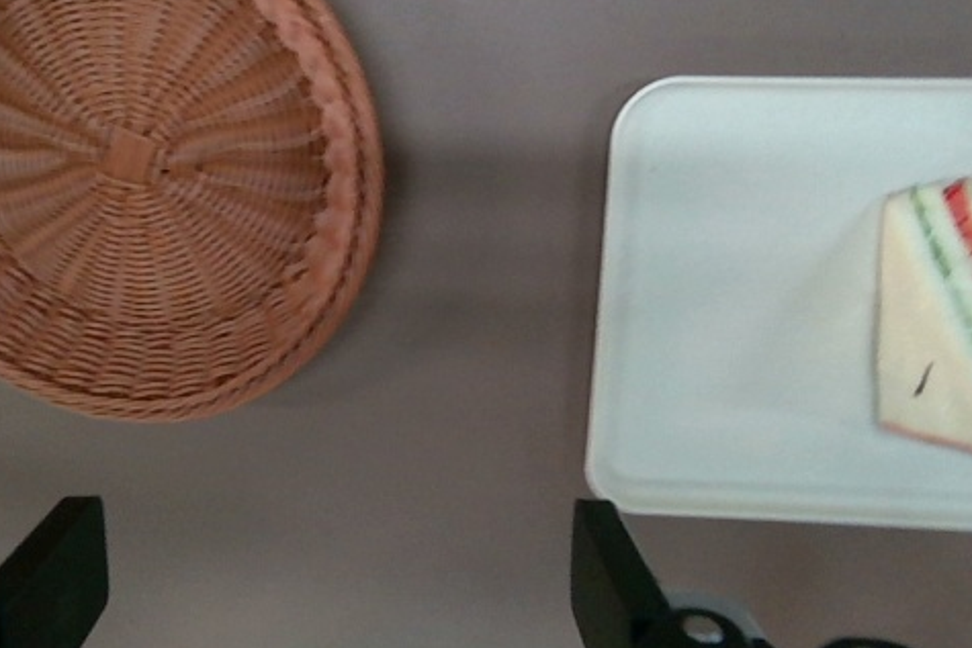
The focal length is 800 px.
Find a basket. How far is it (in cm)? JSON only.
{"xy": [111, 140], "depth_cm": 45.3}
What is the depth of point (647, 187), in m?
0.440
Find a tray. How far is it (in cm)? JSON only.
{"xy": [707, 366], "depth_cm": 46.8}
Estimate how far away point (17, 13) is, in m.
0.437
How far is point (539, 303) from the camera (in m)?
0.468
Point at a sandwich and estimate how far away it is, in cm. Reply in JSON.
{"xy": [962, 324], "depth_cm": 38.5}
